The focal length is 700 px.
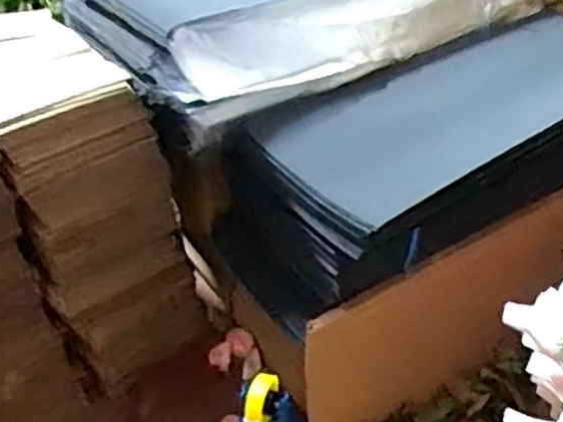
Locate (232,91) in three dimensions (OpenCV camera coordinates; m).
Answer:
(-0.046, -0.121, 0.724)

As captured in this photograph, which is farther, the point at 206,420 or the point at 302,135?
the point at 206,420

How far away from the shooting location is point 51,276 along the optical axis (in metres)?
0.83

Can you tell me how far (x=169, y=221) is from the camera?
0.86 m

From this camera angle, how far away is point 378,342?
76.8cm

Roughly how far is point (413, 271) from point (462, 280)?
0.184 feet

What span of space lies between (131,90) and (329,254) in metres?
0.27

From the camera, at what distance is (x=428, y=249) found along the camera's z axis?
0.76 metres

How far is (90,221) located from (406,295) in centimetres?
33.7

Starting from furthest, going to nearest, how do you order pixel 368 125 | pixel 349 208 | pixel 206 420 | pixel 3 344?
1. pixel 206 420
2. pixel 3 344
3. pixel 368 125
4. pixel 349 208

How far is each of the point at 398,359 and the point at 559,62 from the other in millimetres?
416

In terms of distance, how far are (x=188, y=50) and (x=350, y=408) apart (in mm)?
424

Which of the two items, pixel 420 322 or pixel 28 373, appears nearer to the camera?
pixel 420 322

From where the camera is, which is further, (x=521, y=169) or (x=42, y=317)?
(x=42, y=317)

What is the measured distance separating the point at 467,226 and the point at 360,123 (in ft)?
0.57

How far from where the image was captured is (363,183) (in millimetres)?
658

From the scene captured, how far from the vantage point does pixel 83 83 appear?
0.77 m

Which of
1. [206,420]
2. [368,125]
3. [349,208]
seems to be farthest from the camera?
[206,420]

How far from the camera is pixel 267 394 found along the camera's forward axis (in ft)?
2.48

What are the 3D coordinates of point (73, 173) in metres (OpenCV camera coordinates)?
(-0.199, -0.040, 0.756)

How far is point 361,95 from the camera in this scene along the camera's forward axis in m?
0.79

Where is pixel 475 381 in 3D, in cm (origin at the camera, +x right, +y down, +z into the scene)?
(24.3, 21.3, 86.5)

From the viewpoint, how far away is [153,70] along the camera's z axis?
752mm
